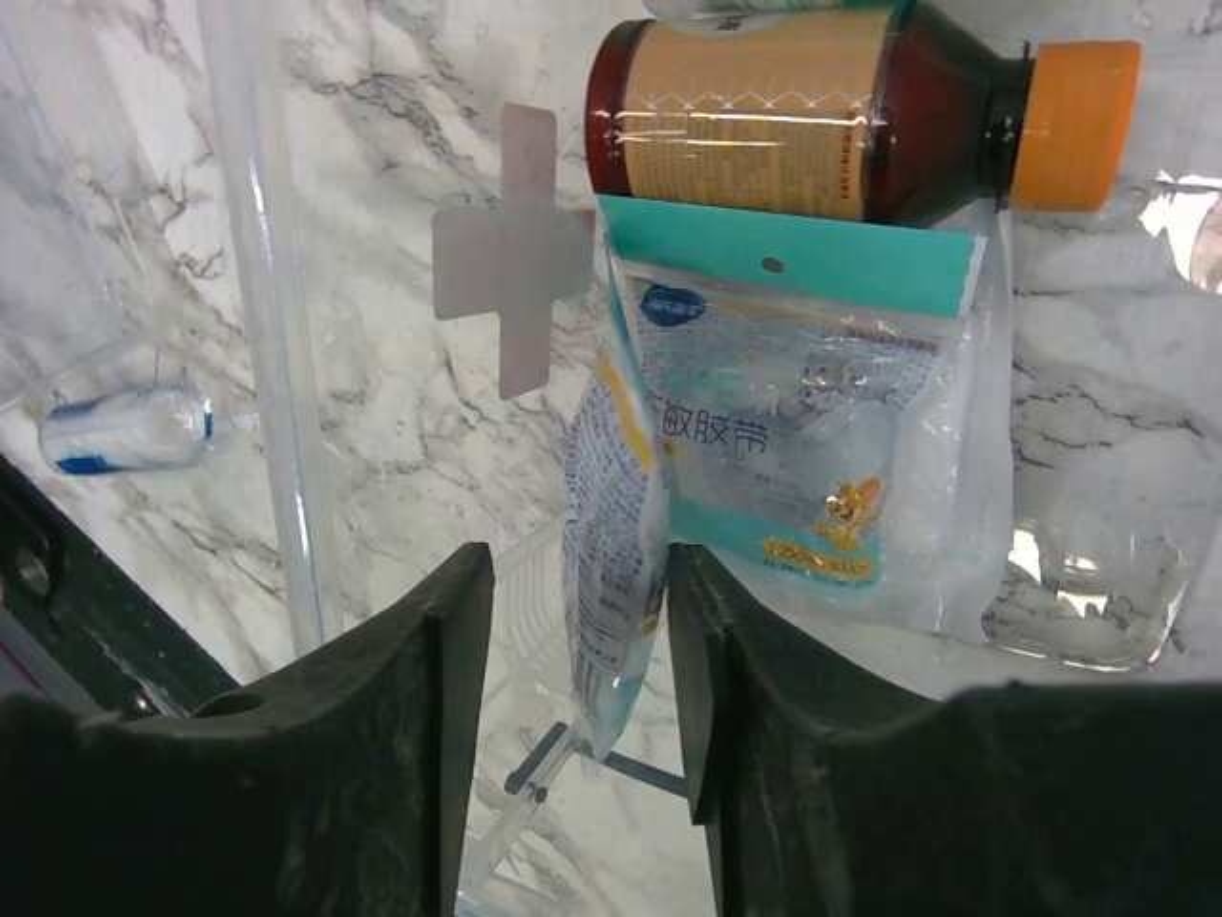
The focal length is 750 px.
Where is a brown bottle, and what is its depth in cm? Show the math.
Pixel: (881, 115)
Endpoints: (591, 81), (1125, 134)
Span in the image = sqrt((1125 - 591)^2 + (134 - 81)^2) = 537 px
True span: about 9.7 cm
Depth = focal length * true span / span in the image = 750 * 9.7 / 537 = 13.5 cm
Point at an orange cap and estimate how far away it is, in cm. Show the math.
Pixel: (1083, 85)
Endpoints: (1025, 115), (1125, 133)
Span in the image = sqrt((1125 - 1025)^2 + (133 - 115)^2) = 102 px
True span: about 1.6 cm
Depth = focal length * true span / span in the image = 750 * 1.6 / 102 = 11.8 cm
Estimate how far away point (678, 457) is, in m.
0.186
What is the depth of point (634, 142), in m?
0.151
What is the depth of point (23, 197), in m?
0.330
